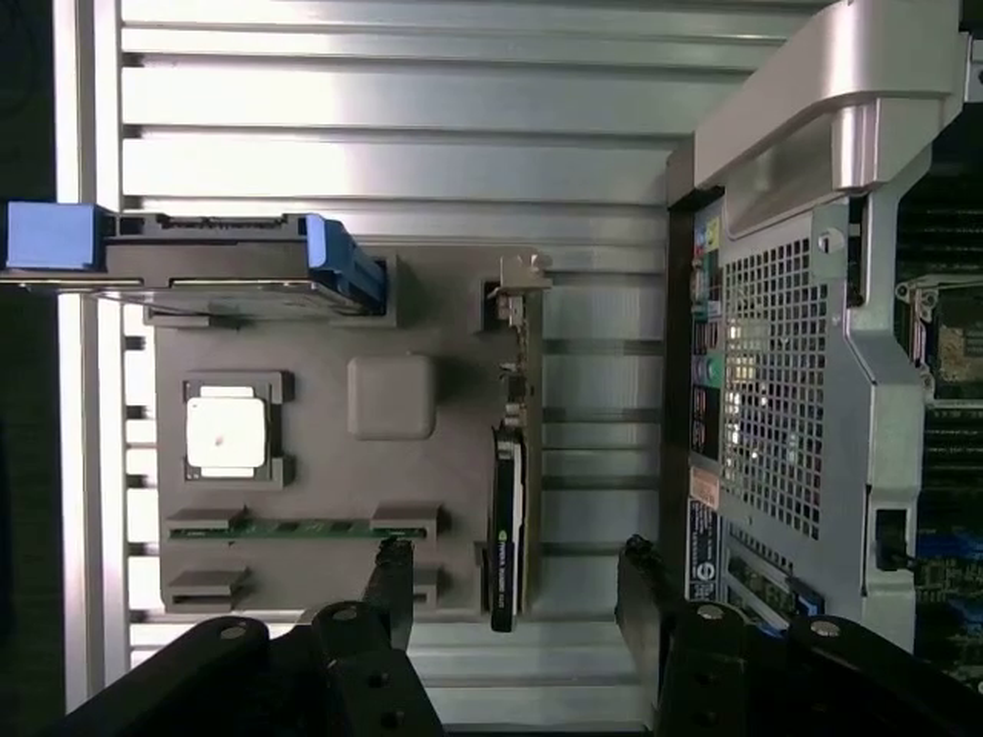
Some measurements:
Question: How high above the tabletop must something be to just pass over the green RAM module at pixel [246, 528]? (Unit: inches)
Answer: 1.3 inches

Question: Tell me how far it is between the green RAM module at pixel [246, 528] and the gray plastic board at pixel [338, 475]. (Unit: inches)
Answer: 2.2 inches

